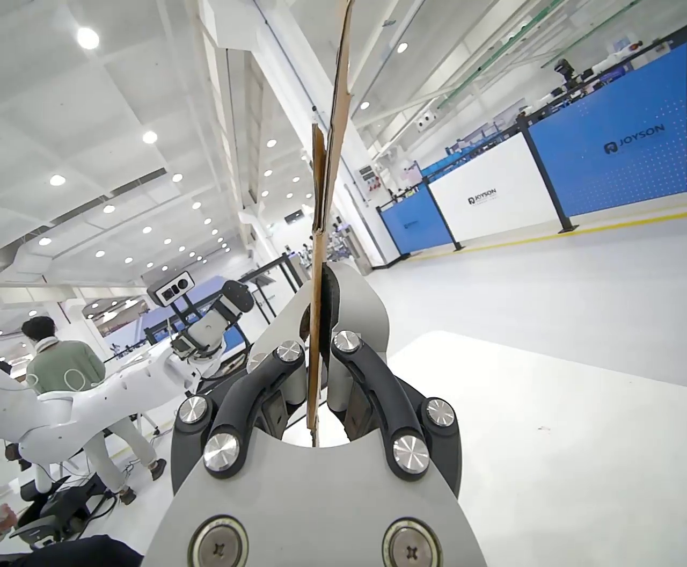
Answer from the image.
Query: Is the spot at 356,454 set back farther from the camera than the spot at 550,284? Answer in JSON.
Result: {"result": false}
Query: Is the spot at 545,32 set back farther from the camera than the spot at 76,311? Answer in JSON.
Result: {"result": false}
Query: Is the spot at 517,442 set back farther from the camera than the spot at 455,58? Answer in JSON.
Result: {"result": false}
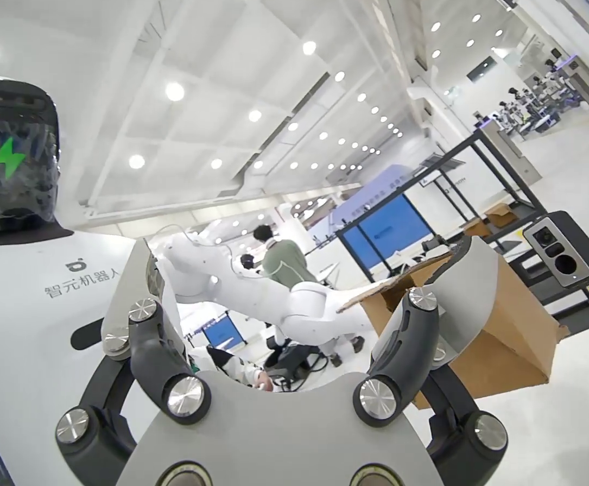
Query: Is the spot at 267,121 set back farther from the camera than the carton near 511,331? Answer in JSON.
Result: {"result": true}
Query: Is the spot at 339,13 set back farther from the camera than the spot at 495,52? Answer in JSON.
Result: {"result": false}
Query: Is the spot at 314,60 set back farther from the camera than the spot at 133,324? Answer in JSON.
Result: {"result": true}
